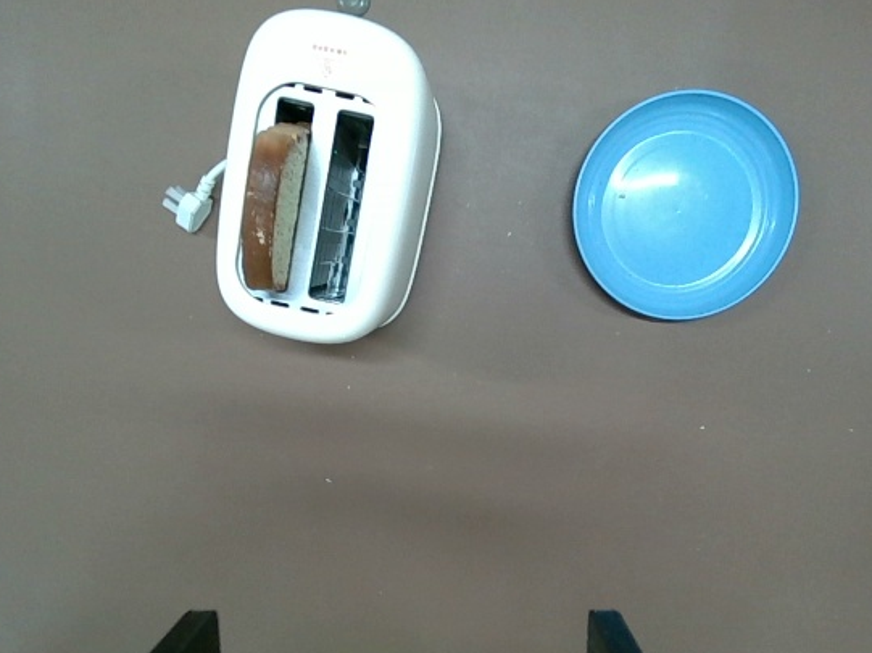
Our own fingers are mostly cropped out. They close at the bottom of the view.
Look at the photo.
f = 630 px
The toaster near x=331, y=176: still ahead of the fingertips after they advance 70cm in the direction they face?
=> No.
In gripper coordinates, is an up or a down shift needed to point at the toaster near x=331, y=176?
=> Up.
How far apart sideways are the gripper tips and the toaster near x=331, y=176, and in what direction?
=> Left: 6.9cm.
